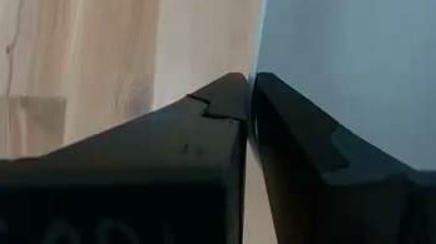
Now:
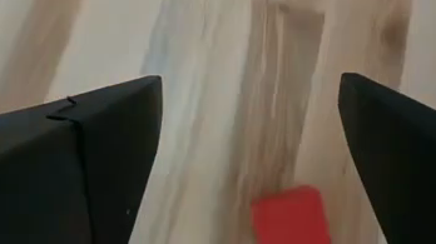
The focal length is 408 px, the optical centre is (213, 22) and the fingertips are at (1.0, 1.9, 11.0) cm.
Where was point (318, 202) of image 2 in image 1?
out of view
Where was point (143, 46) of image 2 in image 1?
out of view
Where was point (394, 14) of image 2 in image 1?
[136, 83]
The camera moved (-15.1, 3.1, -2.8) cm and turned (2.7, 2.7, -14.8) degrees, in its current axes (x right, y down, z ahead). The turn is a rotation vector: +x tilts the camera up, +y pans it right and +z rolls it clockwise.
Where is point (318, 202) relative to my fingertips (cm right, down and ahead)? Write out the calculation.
In image 1: out of view, so can't triangulate
Depth by eye ≈ 18.7 cm
Right of the camera = (x − centre x) × depth ÷ focal length = (318 − 213) × 18.7 ÷ 408 = 4.8 cm
Down from the camera = (y − centre y) × depth ÷ focal length = (202 − 22) × 18.7 ÷ 408 = 8.2 cm
Offset = (right, down, depth) − fingertips = (4.8, 8.2, 18.7) − (1.0, 1.9, 11.0) = (3.8, 6.3, 7.7) cm
Between the fingers? no
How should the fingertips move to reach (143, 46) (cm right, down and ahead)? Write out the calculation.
In image 1: out of view, so can't triangulate
Depth by eye ≈ 22.2 cm
Right of the camera = (x − centre x) × depth ÷ focal length = (143 − 213) × 22.2 ÷ 408 = -3.8 cm
Down from the camera = (y − centre y) × depth ÷ focal length = (46 − 22) × 22.2 ÷ 408 = 1.3 cm
Offset = (right, down, depth) − fingertips = (-3.8, 1.3, 22.2) − (1.0, 1.9, 11.0) = (-4.8, -0.6, 11.2) cm
Between the fingers? no
